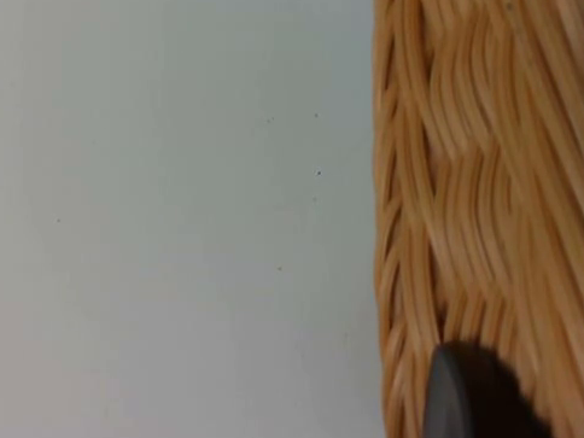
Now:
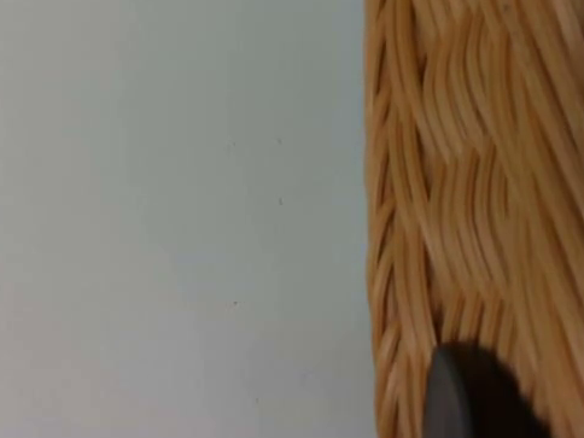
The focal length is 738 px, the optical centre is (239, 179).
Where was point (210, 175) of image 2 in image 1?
[259, 152]
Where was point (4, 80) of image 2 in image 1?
[74, 72]
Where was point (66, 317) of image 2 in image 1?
[135, 281]
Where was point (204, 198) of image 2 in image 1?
[254, 173]
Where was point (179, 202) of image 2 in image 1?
[231, 177]
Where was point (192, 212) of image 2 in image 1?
[243, 186]
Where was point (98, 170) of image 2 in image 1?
[158, 150]
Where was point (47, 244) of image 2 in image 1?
[116, 216]
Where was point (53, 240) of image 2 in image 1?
[121, 213]
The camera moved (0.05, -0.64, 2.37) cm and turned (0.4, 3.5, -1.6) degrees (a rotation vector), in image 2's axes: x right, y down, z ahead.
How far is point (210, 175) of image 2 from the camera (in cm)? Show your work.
Match in image 1: (259, 152)
Lens distortion: small
Corrected for the turn = (259, 152) rotated by (-0.4, -3.5, 1.6) degrees = (215, 157)
Shift in y = 157 - 175 = -18 px
Pixels from centre = 157 - 179 = -22 px
Depth = (focal length * move down - pixels from centre * move ahead) / shift = (738 * (-0.64) - (-22) * 2.37) / (-18) = (-472.32 - (-52.14)) / (-18) = -420.18 / (-18) = 23.3 cm
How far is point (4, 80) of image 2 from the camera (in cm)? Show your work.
Match in image 1: (74, 72)
Lens distortion: small
Corrected for the turn = (74, 72) rotated by (-0.4, -3.5, 1.6) degrees = (29, 70)
Shift in x = 29 - 4 = 25 px
Pixels from centre = 29 - 239 = -210 px
Depth = (focal length * move right - pixels from centre * move ahead) / shift = (738 * 0.05 - (-210) * 2.37) / 25 = (36.9 - (-497.7)) / 25 = 534.6 / 25 = 21.4 cm
